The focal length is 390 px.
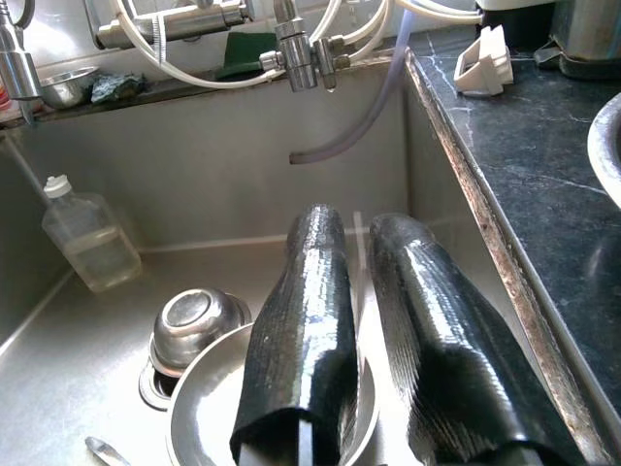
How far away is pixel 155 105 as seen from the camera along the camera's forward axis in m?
0.46

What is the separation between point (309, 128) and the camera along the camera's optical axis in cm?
46.1

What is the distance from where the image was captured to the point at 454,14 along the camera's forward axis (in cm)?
36.6

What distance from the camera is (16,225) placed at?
20.58 inches

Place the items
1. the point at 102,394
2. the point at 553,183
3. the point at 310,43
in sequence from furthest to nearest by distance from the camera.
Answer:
the point at 102,394 > the point at 310,43 > the point at 553,183

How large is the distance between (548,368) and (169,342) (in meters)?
0.39

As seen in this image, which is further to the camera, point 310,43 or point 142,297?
point 142,297

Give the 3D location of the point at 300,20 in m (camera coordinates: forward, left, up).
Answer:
(0.299, 0.007, 0.162)

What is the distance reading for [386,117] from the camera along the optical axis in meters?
0.43

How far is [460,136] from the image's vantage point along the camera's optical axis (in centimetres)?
21.3

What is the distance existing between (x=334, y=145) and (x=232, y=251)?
0.22 meters

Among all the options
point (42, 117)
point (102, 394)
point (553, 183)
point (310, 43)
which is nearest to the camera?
point (553, 183)

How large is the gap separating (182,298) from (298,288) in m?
0.42

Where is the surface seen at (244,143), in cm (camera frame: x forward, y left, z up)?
(48.2, 8.1, 10.7)

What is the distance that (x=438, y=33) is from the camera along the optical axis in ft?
1.29

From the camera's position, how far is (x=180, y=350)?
416 mm

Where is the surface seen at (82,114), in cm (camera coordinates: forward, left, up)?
(48.4, 28.5, 14.5)

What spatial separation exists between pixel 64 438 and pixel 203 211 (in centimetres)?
30.0

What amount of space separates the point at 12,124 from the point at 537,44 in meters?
0.60

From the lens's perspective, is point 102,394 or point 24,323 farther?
point 24,323

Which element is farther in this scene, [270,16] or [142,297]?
[142,297]

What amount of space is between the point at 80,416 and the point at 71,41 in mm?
448

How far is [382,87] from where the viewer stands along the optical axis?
1.360ft
